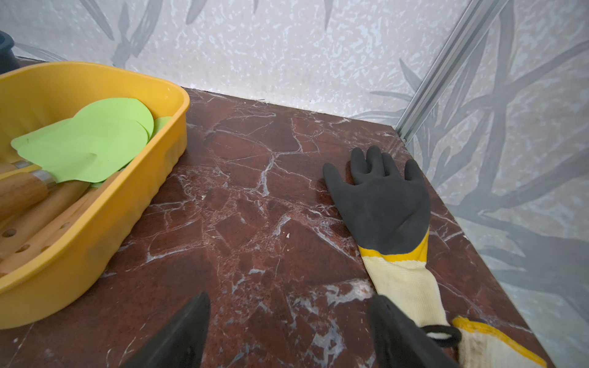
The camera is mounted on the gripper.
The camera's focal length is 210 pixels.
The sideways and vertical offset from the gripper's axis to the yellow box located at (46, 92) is 27 cm to the left and 7 cm up.
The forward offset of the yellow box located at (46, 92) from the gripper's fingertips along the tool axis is 18 cm.
